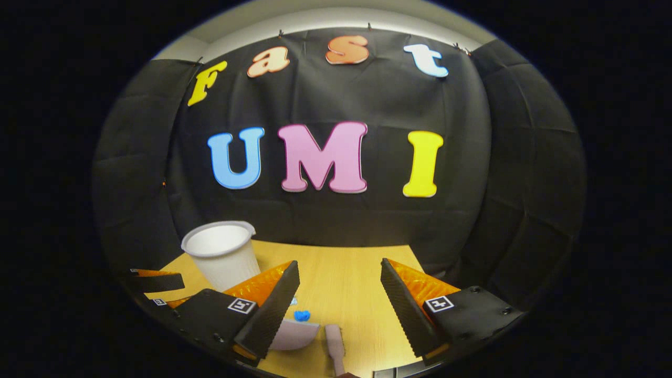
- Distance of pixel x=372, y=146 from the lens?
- Roughly 619 millimeters
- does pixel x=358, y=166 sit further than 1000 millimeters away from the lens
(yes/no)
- No
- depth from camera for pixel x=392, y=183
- Roughly 658 millimeters
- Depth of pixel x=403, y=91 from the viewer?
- Roughly 547 millimeters
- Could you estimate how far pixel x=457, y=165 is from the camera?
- Roughly 625 millimeters
